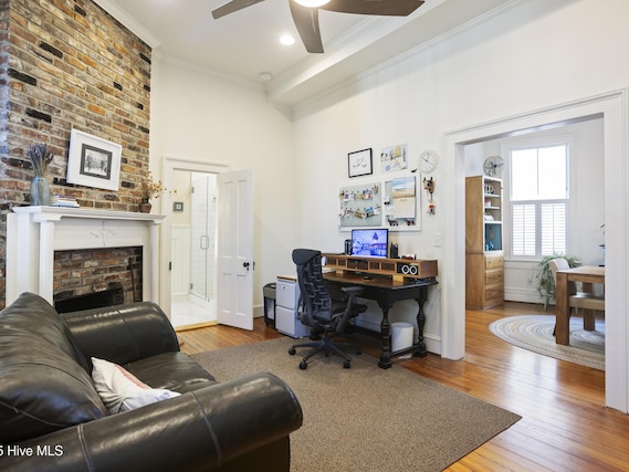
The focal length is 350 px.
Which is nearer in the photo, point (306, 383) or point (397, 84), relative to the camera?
point (306, 383)

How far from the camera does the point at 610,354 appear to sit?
7.97 feet

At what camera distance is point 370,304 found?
4.32 metres

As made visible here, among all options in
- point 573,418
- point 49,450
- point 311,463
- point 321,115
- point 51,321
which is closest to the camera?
point 49,450

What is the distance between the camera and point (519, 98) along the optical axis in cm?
296

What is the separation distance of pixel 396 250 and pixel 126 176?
2.91 metres

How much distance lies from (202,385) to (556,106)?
315 centimetres

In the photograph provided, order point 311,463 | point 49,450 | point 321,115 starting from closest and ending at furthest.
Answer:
point 49,450
point 311,463
point 321,115

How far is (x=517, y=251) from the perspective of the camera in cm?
630

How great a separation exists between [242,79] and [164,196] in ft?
6.77

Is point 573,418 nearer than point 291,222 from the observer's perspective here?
Yes

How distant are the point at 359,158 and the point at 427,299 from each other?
1.89m

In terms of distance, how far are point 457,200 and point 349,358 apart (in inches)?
72.3

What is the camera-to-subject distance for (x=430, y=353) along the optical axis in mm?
3631

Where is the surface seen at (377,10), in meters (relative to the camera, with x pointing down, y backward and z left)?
(-1.57, -2.44, -0.44)

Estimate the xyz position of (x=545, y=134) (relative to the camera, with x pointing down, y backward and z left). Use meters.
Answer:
(-1.74, -5.99, -3.96)

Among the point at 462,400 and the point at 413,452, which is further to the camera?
the point at 462,400

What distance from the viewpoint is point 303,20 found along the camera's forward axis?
259cm

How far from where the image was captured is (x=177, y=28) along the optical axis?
12.5ft

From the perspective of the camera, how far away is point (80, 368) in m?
1.24

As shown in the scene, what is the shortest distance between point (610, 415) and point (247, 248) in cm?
378

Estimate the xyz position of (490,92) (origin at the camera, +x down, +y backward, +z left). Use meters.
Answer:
(-1.30, -3.16, -1.59)

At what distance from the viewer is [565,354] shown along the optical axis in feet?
11.6
